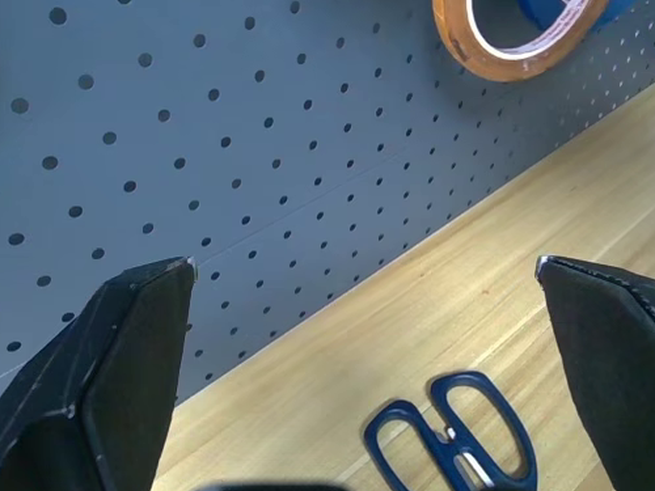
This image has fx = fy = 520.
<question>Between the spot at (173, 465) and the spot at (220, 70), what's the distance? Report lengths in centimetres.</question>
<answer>21.6 centimetres.</answer>
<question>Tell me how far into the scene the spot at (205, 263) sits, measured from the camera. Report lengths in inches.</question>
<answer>10.7 inches.</answer>
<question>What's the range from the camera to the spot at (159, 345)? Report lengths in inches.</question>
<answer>3.4 inches.</answer>
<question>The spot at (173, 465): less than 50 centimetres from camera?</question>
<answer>Yep.</answer>
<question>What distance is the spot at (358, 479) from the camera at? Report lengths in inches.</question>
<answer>11.0 inches.</answer>
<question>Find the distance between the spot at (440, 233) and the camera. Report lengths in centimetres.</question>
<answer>40.0 centimetres.</answer>
